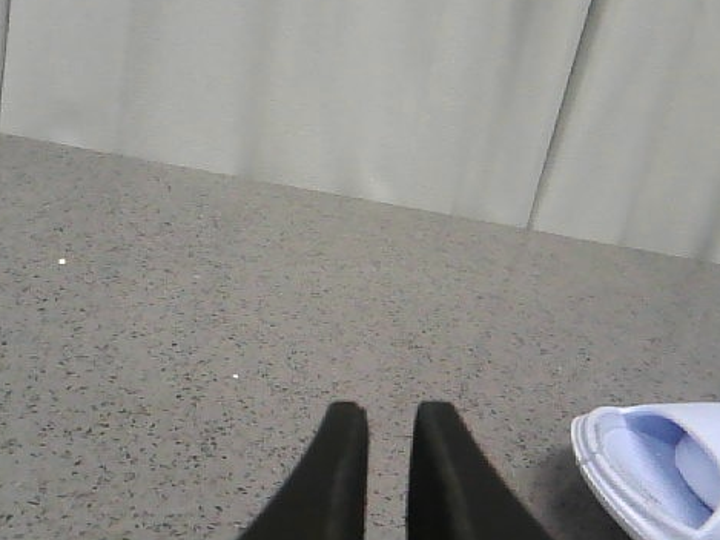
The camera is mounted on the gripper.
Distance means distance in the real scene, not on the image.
Measured point to point, the spot at pixel (533,75) and the spot at pixel (574,82) are 38 mm apart.
Measured point to point, the spot at pixel (194,522) and the spot at pixel (123,74) are 395 mm apart.
Measured point to point, the spot at pixel (3,95) and the spot at pixel (200,85) are 142 mm apart.
From the viewpoint of this photo, the spot at pixel (533,75) is 620 mm away.
